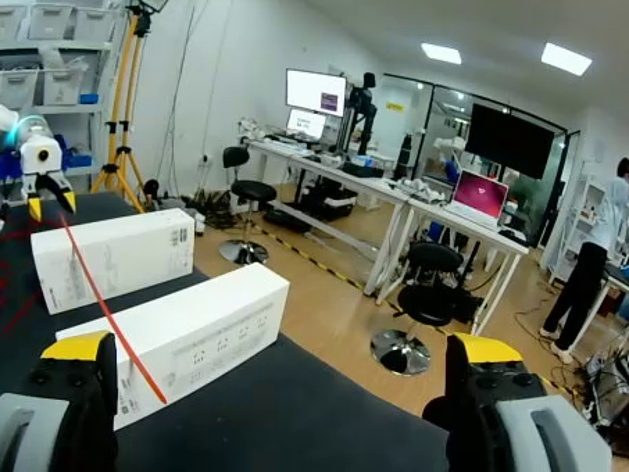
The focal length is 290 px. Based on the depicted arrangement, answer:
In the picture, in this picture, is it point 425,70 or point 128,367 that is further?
point 425,70

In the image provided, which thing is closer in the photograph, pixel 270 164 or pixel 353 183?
pixel 353 183

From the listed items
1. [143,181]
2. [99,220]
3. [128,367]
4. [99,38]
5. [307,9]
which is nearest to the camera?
[128,367]

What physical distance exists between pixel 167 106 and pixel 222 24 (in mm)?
1056

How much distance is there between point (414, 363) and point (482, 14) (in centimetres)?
317.9

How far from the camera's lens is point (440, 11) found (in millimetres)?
2302

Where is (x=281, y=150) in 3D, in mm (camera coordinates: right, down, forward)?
(-254, -663, 2200)

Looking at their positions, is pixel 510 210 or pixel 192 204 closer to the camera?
pixel 510 210

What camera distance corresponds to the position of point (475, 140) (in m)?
1.73

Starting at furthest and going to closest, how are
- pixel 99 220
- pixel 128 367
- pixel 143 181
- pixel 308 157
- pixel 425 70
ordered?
pixel 425 70 > pixel 143 181 > pixel 308 157 > pixel 99 220 > pixel 128 367

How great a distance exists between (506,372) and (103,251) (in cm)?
45.6

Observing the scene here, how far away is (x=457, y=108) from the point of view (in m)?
4.84

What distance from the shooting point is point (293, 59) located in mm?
3319

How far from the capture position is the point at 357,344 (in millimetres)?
1565

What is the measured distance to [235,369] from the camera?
346 millimetres

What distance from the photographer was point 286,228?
2785mm

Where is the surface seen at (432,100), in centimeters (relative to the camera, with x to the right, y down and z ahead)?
(236.5, -255.0, 493.4)

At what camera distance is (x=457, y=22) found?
95.28 inches

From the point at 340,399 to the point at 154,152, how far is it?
2669mm

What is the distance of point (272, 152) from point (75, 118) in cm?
163.9

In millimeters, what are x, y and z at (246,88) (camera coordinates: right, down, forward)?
(-739, -1657, 2925)

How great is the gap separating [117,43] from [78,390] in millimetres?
2108

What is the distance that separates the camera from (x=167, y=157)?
2.47 meters
